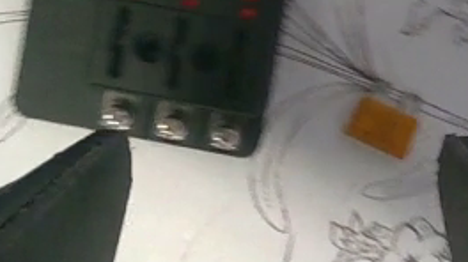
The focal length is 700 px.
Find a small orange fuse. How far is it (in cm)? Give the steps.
Pixel: (382, 124)
Opposite edges: (352, 112), (412, 139)
Size in the image = √((412 - 352)² + (139 - 112)²) = 66 px
Real size ≈ 1.9 cm
Depth = focal length × real size / size in the image = 700 × 1.9 / 66 = 20.2 cm
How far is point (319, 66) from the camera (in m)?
0.199
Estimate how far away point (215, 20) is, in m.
0.177
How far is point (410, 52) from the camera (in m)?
0.199
